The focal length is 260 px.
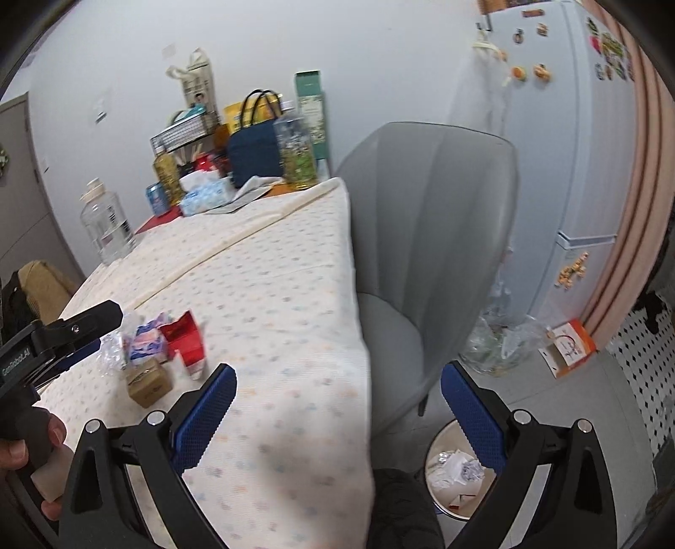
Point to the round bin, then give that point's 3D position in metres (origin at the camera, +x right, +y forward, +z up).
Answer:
[454, 473], at (0.313, 0.515, -0.492)

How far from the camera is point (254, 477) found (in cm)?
15.3

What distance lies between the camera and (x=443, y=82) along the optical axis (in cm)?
73.6

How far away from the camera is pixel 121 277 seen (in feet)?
1.315

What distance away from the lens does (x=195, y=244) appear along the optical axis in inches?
17.76

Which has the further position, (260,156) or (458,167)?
(260,156)

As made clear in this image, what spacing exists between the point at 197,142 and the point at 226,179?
0.375 m

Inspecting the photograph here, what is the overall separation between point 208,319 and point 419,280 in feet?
1.485

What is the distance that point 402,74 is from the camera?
2.396ft

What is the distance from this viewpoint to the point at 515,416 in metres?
0.062

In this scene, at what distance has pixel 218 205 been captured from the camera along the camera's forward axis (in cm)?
60.2

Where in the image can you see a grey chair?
[425, 236]

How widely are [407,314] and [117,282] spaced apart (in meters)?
0.695

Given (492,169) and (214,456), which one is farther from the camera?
(492,169)

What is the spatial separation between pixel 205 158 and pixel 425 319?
77.1 cm

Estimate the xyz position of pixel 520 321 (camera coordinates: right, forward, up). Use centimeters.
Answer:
(71.7, 82.6, -12.5)

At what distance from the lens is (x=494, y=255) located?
0.328m

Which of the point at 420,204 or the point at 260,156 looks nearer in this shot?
the point at 420,204

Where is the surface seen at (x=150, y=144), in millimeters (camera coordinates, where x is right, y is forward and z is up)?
(-841, 798, 651)

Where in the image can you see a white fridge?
(562,139)
